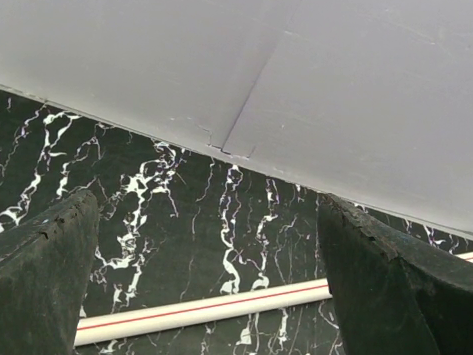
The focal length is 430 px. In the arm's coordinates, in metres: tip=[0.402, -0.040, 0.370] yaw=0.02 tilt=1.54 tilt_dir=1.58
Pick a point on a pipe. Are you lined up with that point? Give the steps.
Pipe: pixel (98, 329)
Going straight down, the gripper lands: below the image
Error right in the image ≈ -0.018 m
Error up in the image ≈ 0.048 m
Image right, in the arm's axes = (cos(yaw), sin(yaw)) = (cos(0.02), sin(0.02)) = (1.000, 0.020)
Image up, in the arm's axes = (-sin(yaw), cos(yaw)) = (-0.020, 1.000)
Move = error right · image right + error up · image up = -0.018 · (1.000, 0.020) + 0.048 · (-0.020, 1.000) = (-0.019, 0.048) m
New position = tip + move = (0.402, -0.040) + (-0.019, 0.048) = (0.383, 0.008) m
Length of the move = √((-0.019)² + 0.048²) = 0.052 m
Lined up (within 0.02 m)? 0.052 ≥ 0.02, so no
